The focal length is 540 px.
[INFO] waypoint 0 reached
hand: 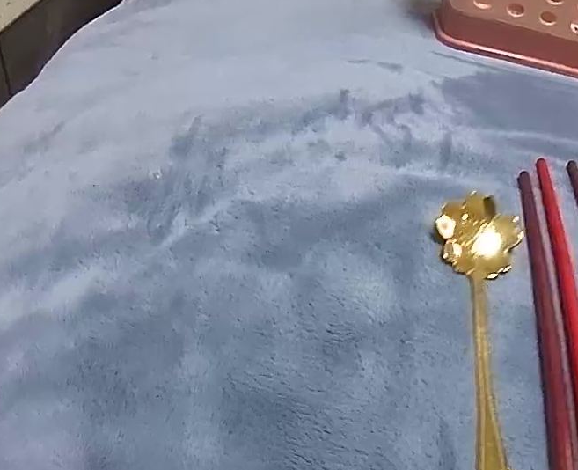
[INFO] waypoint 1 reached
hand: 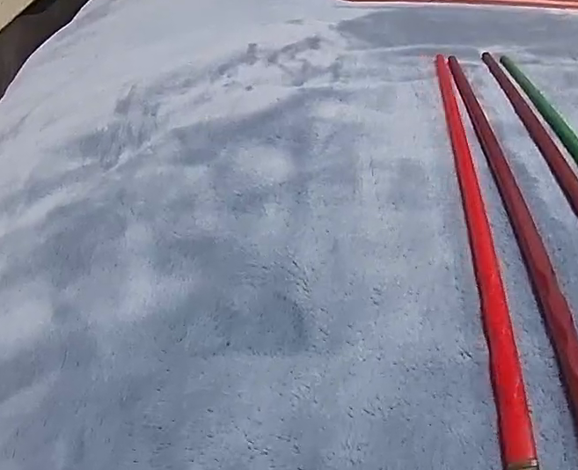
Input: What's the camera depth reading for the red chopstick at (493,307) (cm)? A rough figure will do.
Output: 14 cm.
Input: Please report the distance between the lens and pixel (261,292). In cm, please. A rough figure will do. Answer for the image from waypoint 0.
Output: 15 cm.
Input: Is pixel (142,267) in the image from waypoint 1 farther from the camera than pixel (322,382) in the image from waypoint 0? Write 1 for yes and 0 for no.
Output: 1
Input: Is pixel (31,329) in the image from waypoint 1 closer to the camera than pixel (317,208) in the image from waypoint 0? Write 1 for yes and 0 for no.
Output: 1
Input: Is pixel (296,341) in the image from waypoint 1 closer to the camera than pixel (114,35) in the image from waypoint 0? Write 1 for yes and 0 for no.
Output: 1
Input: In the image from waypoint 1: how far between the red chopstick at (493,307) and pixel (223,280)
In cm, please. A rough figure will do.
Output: 8 cm.
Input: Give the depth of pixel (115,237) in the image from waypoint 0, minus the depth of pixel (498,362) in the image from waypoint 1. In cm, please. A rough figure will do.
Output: 4 cm.
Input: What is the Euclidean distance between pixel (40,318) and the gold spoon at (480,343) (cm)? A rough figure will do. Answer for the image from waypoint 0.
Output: 13 cm.
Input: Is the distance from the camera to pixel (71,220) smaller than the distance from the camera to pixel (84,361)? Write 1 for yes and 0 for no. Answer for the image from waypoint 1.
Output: 0
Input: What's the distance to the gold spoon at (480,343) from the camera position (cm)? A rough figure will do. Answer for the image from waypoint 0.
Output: 15 cm.
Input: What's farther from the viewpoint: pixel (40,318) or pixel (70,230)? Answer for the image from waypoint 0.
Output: Pixel (70,230).
